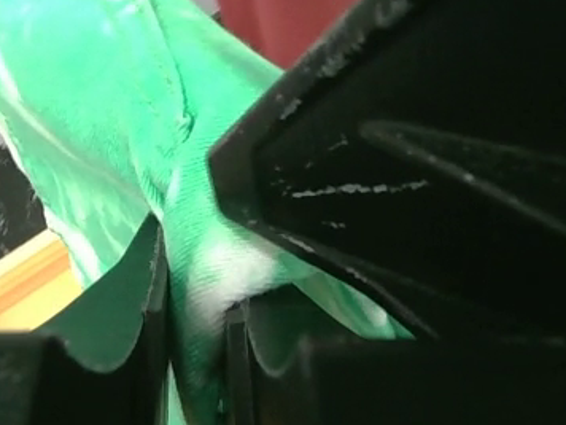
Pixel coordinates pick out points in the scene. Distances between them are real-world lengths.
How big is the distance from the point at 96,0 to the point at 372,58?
0.294 feet

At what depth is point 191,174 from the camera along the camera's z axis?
105 mm

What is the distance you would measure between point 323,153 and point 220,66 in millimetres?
49

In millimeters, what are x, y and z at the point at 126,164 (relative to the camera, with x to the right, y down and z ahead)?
(-31, -9, 121)

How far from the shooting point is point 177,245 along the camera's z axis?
103 millimetres

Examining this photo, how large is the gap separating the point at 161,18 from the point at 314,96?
67mm

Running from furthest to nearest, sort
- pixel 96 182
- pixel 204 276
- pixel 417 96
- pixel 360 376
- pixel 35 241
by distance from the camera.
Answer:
pixel 35 241, pixel 96 182, pixel 204 276, pixel 417 96, pixel 360 376

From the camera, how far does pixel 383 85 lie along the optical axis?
0.206ft

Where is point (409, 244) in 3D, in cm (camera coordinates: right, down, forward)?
(1.5, 0.4, 7.6)

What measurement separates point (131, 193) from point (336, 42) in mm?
78

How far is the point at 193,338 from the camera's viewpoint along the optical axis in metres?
0.10

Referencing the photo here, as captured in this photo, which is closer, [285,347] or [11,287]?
[285,347]

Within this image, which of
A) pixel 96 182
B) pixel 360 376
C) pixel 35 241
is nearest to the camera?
pixel 360 376

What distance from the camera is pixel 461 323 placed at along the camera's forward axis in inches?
3.03

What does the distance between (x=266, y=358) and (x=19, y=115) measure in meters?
0.11

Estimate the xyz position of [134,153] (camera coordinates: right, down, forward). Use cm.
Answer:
(-2.9, -1.1, 11.7)

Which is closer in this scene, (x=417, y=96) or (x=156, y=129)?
(x=417, y=96)

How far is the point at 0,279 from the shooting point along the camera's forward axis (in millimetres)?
541

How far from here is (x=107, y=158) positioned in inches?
4.93

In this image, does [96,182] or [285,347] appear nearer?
[285,347]

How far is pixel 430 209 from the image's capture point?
69mm

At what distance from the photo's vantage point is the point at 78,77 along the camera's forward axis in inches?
4.93
